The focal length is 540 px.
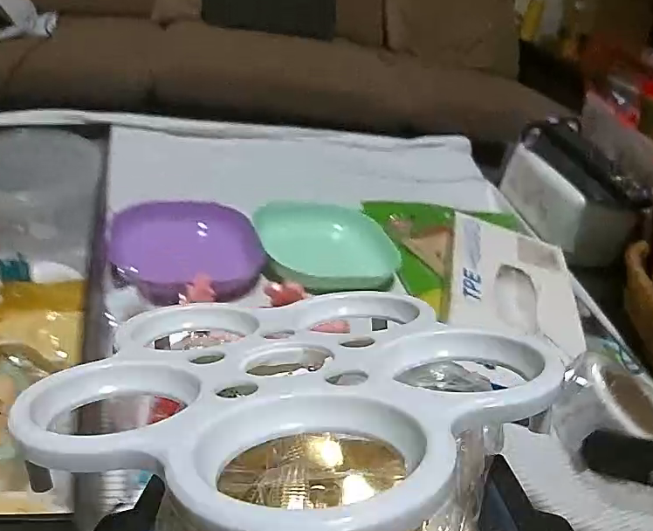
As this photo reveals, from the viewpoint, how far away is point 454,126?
1330 mm

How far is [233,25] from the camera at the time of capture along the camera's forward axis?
1.393 metres

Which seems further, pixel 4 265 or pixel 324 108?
pixel 324 108

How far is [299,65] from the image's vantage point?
1201 mm

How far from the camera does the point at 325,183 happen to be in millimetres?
635

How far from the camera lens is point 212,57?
113.7cm

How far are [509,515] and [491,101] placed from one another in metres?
1.454

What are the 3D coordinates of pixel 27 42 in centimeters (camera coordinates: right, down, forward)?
(-66.6, -52.0, 100.5)

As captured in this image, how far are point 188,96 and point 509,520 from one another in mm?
1149

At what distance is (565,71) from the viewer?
1615mm

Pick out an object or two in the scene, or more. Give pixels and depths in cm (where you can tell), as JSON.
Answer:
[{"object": "brown sofa", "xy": [250, 23], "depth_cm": 139.9}, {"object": "white ring rack", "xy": [285, 409]}]

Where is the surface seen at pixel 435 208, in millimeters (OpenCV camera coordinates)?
(127, -68, 621)

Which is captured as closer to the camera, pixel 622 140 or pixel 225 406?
pixel 225 406

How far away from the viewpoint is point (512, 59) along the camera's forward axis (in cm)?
175.6

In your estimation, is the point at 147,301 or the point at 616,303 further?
the point at 616,303

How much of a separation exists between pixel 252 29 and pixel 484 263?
1.180 meters

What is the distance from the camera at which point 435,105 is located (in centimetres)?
129.1

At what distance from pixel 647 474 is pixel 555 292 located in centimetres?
33.4
